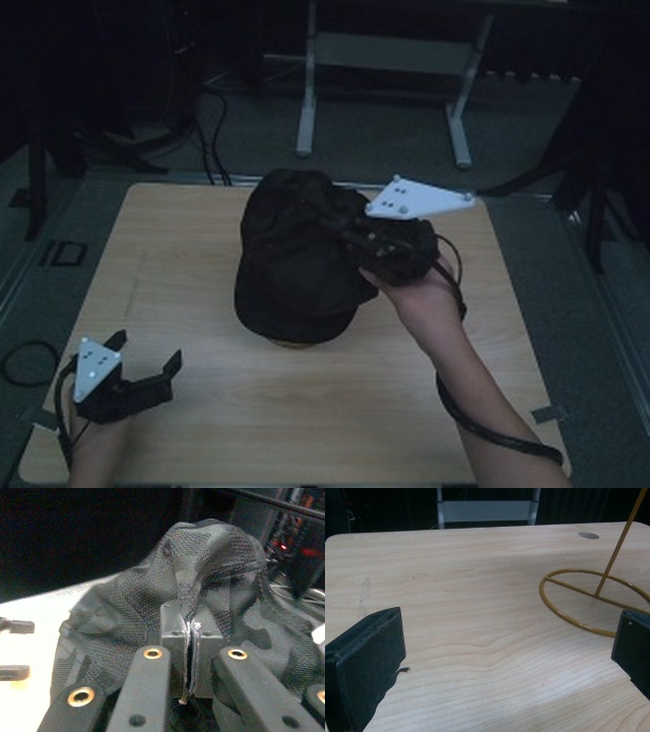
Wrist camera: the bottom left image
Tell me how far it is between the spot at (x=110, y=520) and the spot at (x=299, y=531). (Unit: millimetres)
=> approximately 1457 mm
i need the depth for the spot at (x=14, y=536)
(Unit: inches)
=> approximately 35.3 in
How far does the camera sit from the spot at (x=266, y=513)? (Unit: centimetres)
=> approximately 137.5 cm
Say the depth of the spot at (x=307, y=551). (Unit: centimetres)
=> approximately 162.8 cm
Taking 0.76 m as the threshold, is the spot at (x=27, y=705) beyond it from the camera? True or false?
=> false
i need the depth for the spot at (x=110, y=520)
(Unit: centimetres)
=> approximately 109.4 cm
